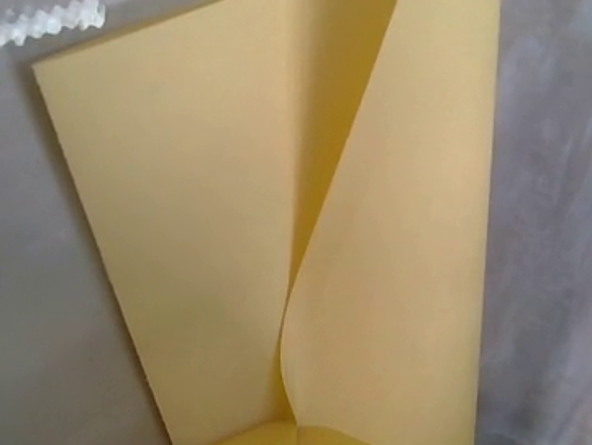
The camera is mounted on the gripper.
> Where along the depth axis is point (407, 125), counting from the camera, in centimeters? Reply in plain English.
The estimated depth of point (407, 125) from the camera is 10.1 centimetres.
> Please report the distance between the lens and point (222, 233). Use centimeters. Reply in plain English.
Point (222, 233) lies at roughly 7.8 centimetres from the camera.
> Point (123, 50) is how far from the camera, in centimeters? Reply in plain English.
The camera depth at point (123, 50) is 6.4 centimetres.
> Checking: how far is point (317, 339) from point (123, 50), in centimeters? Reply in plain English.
The estimated distance from point (123, 50) to point (317, 339) is 5.0 centimetres.
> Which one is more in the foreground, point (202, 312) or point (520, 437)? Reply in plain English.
Of point (202, 312) and point (520, 437), nearest the camera position is point (202, 312).
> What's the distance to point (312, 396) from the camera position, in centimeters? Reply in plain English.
The camera sees point (312, 396) at a depth of 9.5 centimetres.
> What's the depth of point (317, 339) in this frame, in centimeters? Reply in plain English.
Point (317, 339) appears at a camera distance of 9.4 centimetres.
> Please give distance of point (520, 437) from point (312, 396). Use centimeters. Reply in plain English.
The 3D distance between point (520, 437) and point (312, 396) comes to 10.1 centimetres.
